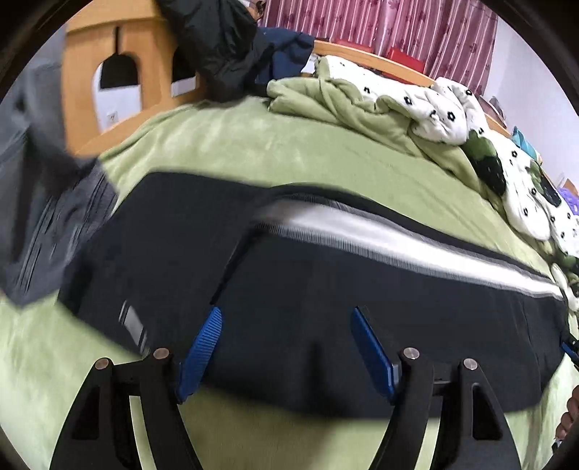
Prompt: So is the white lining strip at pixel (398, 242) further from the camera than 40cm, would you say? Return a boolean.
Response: False

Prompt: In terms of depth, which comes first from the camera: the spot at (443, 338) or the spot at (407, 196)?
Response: The spot at (443, 338)

